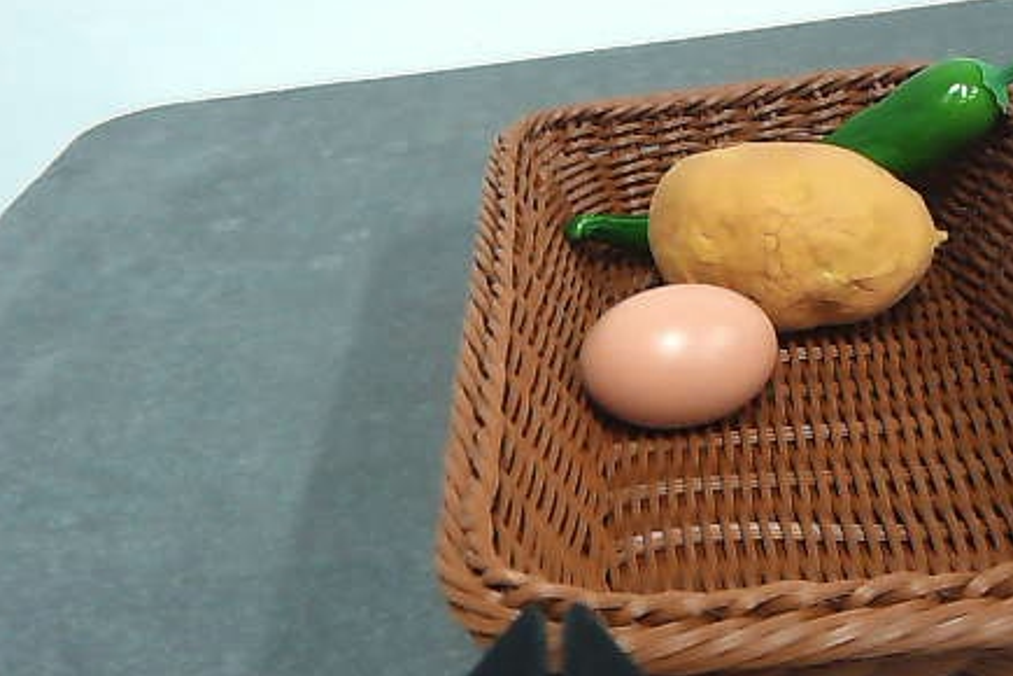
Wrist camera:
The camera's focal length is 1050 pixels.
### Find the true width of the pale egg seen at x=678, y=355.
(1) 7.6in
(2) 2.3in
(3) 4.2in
(2) 2.3in

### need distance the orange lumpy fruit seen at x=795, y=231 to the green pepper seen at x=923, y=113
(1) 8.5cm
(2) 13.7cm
(1) 8.5cm

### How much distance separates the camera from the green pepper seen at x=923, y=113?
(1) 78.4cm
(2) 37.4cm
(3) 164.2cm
(2) 37.4cm

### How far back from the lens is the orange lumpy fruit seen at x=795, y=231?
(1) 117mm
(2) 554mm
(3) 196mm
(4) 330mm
(4) 330mm

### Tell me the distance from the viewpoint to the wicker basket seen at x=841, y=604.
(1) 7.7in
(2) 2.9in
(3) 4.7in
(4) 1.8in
(1) 7.7in

